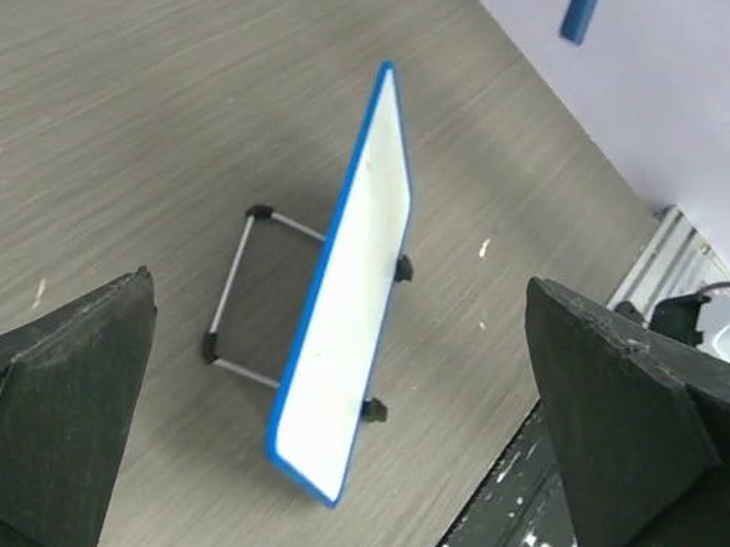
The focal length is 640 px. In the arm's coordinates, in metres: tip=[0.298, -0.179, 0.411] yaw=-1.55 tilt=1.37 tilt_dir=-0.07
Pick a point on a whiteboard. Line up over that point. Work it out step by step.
Whiteboard: pixel (323, 387)
Spot straight below the gripper: (116, 454)
Gap right in the image: about 0.110 m
Gap up in the image: about 0.035 m
Image right, in the arm's axes = (cos(yaw), sin(yaw)) = (cos(-1.55), sin(-1.55)) = (0.021, -1.000)
Image up, in the arm's axes = (-sin(yaw), cos(yaw)) = (1.000, 0.021)
Move = gap right * image right + gap up * image up = 0.110 * (0.021, -1.000) + 0.035 * (1.000, 0.021) = (0.037, -0.109) m
Goal = tip + move = (0.298, -0.179) + (0.037, -0.109) = (0.335, -0.288) m
Length of the move = sqrt(0.037^2 + (-0.109)^2) = 0.115 m
Lined up before moving (within 0.02 m)? 0.115 >= 0.02, so no
